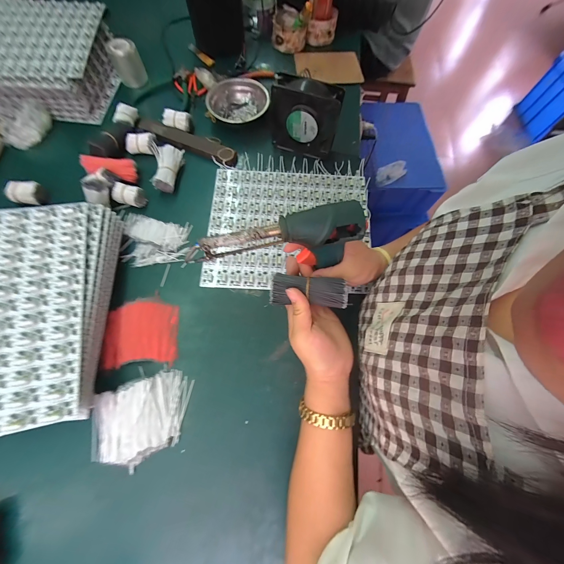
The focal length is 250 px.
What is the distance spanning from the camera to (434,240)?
0.257 meters

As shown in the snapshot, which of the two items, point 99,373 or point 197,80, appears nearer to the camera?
point 99,373

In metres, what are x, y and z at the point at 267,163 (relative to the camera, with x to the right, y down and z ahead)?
(-0.030, -0.243, 0.507)

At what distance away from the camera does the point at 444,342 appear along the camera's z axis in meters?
0.197

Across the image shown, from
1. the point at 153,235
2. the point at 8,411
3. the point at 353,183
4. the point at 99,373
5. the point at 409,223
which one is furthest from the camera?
the point at 409,223

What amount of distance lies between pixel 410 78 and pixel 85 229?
1.367m

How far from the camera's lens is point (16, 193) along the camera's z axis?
1.404 ft

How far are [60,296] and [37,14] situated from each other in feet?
2.194

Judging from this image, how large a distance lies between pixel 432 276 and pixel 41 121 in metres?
0.740

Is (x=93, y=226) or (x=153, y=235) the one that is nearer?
(x=93, y=226)

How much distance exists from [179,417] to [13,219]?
0.360 m

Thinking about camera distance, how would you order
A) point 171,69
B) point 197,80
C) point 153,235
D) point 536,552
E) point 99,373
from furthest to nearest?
point 171,69 → point 197,80 → point 153,235 → point 99,373 → point 536,552

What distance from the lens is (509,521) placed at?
4.97 inches

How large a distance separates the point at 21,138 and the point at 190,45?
458 mm

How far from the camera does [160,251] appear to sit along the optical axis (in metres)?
0.419

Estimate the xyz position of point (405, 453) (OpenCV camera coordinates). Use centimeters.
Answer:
(10.7, 14.8, 21.5)

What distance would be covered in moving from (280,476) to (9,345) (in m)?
0.366

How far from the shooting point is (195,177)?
1.575 feet

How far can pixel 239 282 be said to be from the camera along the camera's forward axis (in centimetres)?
40.8

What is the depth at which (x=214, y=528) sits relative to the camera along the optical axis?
304mm

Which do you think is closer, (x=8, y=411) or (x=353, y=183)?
(x=8, y=411)

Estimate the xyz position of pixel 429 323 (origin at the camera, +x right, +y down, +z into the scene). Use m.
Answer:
(0.130, 0.036, 0.219)

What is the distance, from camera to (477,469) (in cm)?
16.3
